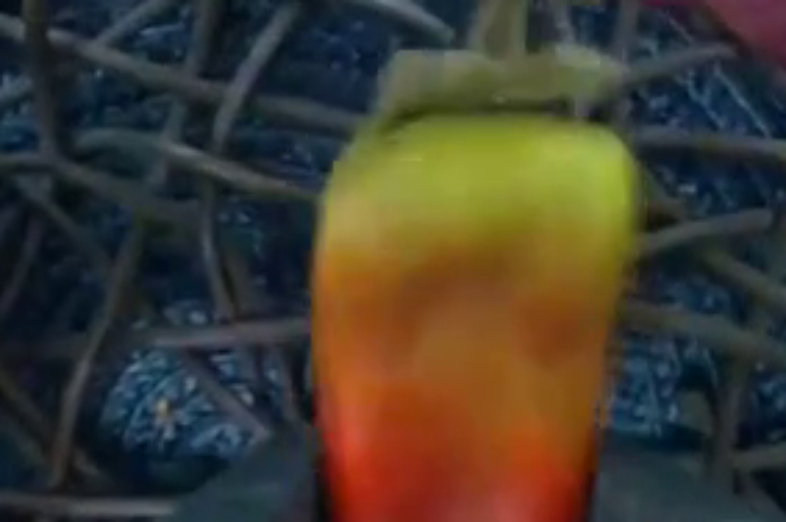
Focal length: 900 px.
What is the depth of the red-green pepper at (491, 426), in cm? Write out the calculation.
Physical span ≈ 2.9 cm
Opposite edges: (318, 426), (595, 426)
Apparent span = 595 − 318 = 277 px
Depth = focal length × physical span / apparent span = 900 × 2.9 / 277 = 9.4 cm
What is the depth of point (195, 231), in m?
0.145
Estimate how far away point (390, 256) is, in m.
0.090
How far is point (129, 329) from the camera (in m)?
0.149
